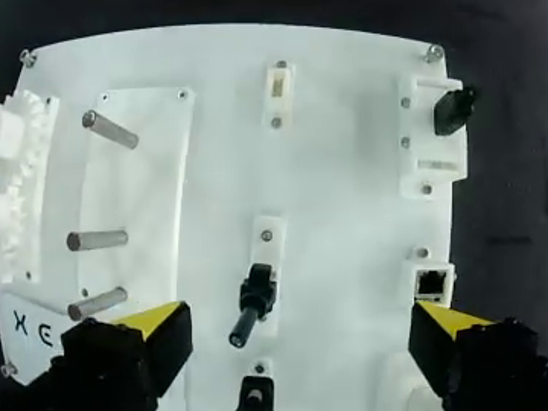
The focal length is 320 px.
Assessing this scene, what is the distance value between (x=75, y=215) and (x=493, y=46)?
0.286 metres

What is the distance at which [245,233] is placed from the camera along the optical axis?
157mm

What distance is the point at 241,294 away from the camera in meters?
0.122

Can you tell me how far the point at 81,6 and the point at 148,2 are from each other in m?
0.067

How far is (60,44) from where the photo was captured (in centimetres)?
17.4

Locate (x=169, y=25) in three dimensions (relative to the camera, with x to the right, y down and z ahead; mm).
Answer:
(-70, -113, 175)

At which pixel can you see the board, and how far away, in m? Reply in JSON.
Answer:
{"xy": [332, 143], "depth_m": 0.156}

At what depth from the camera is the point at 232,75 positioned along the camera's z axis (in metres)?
0.162

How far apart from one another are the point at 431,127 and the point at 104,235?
0.519ft

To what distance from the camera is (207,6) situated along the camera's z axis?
174mm

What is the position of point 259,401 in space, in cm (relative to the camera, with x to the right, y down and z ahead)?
(-0.9, 8.6, 12.4)

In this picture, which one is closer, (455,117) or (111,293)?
(455,117)

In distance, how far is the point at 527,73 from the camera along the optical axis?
158 mm

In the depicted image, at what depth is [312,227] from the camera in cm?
15.5

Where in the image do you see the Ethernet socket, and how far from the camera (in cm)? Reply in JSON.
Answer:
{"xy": [434, 283], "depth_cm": 13.2}

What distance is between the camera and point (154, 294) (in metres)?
0.152

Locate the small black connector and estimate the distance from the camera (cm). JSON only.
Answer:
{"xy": [253, 297], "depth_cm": 11.9}

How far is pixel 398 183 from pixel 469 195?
49mm

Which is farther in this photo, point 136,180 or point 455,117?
point 136,180

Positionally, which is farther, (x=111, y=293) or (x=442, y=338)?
(x=111, y=293)
